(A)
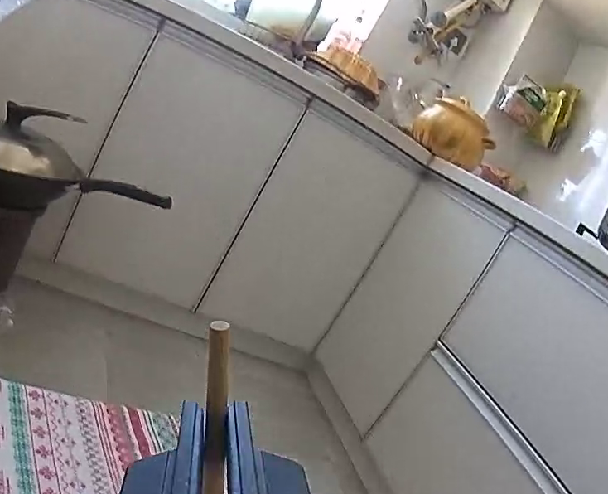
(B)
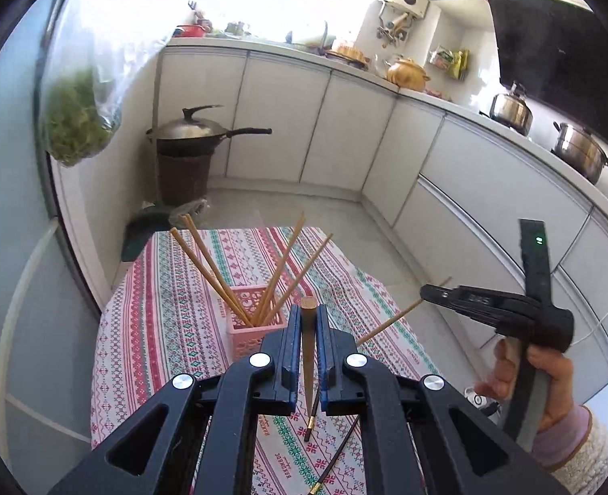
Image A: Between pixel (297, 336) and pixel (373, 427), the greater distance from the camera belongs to pixel (297, 336).
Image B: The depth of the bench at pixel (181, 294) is forty-two centimetres.
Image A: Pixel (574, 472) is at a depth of seventy-four centimetres.
